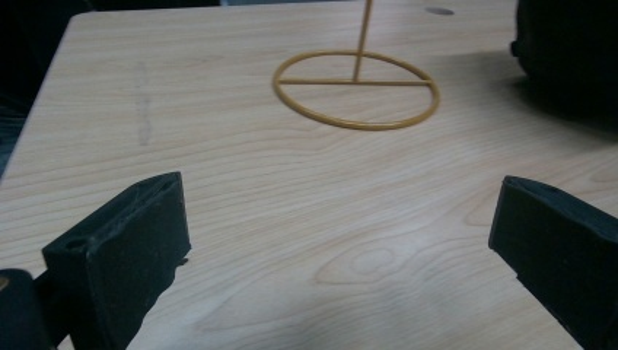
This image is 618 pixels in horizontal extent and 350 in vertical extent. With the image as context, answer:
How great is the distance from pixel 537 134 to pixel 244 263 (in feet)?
0.843

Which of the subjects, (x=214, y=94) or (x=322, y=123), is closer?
(x=322, y=123)

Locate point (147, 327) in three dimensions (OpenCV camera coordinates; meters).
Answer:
(-0.068, 0.064, 0.132)

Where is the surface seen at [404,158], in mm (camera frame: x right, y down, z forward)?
(68, -12, 227)

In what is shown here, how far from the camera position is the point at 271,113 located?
0.864 feet

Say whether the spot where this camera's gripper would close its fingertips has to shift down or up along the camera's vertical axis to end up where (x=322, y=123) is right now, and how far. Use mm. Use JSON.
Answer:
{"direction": "up", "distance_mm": 49}

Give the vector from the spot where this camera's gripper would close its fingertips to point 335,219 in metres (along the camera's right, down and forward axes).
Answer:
(0.006, 0.018, 0.068)

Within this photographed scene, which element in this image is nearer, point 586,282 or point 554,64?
point 586,282

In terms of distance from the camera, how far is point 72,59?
321 mm

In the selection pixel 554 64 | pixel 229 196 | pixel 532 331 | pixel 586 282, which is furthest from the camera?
pixel 554 64

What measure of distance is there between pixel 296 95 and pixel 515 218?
0.746ft

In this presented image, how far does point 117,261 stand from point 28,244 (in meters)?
0.145

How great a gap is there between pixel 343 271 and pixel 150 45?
34.3 cm

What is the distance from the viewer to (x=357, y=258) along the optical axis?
16.2 centimetres

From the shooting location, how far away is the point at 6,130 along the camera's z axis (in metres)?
1.106

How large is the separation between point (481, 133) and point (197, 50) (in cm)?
30.4

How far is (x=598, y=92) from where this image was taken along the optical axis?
0.264m

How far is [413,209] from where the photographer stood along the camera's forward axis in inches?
7.49

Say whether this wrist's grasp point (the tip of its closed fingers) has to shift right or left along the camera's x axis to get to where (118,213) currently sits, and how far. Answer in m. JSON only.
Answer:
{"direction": "left", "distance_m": 0.050}

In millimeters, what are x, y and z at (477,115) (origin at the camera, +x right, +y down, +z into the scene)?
(149, -53, 279)

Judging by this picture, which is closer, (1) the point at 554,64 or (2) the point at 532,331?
(2) the point at 532,331

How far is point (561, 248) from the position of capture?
0.070 meters

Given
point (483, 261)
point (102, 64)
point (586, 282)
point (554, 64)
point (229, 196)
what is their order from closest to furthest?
point (586, 282) < point (483, 261) < point (229, 196) < point (554, 64) < point (102, 64)

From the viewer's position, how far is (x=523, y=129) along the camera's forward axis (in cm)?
26.8

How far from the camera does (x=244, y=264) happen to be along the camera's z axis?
15.7cm

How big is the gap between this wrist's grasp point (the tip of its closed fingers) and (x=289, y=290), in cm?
6.0

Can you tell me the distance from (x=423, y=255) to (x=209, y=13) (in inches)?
17.84
